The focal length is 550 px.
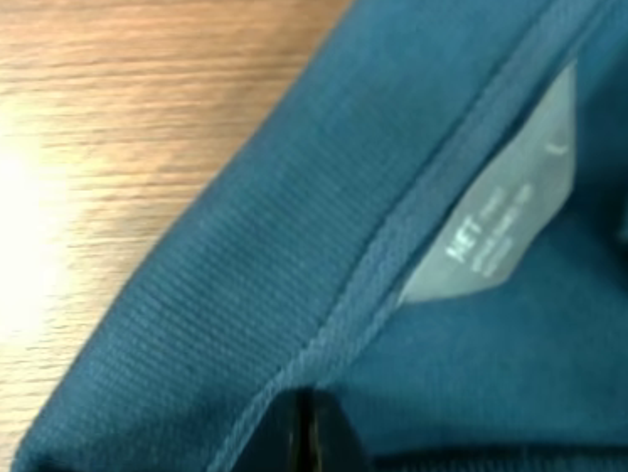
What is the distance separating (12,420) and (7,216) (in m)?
0.038

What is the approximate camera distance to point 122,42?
0.103 m

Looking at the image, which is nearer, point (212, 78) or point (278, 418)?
point (278, 418)

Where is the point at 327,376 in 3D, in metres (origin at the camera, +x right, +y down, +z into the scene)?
(0.002, 0.026, 0.101)

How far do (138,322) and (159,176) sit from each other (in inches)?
1.11

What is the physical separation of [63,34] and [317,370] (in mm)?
80

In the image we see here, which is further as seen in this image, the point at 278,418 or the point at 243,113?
the point at 243,113

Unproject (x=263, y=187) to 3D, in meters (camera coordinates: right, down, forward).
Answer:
(-0.009, -0.008, 0.094)

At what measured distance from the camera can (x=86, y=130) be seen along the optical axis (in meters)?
0.103

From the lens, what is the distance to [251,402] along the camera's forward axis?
0.098 meters

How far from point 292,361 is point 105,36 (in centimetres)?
7.1

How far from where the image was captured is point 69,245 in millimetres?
102

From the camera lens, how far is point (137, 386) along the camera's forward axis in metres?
0.094

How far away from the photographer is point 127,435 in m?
0.096

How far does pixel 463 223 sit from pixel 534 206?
0.049 feet

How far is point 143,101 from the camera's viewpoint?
103 millimetres

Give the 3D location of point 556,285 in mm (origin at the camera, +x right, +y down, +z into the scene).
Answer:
(47, 10, 107)

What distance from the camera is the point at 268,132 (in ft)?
0.311

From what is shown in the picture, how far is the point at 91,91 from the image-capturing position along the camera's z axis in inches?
4.05

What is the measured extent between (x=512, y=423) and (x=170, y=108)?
0.088 m
